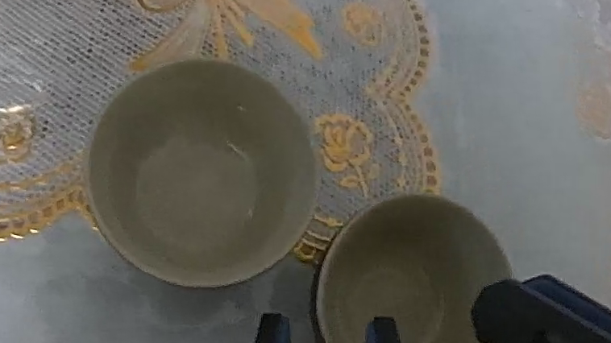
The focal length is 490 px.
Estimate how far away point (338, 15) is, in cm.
18.3
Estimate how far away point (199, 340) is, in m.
0.137
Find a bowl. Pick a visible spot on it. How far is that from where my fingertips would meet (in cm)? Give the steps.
Where the fingertips would meet: pixel (322, 331), depth ≈ 13.1 cm
Bowl: pixel (203, 164), depth ≈ 14.0 cm
Forward = object depth - fingertip depth = 14.0 - 13.1 = 0.9 cm
Right of the fingertips ≈ -3.5 cm
Down from the fingertips ≈ -4.6 cm
Straight-line distance = √(forward² + right² + down²) = √(0.9² + (-3.5)² + (-4.6)²) = 5.8 cm
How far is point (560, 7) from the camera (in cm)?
23.5
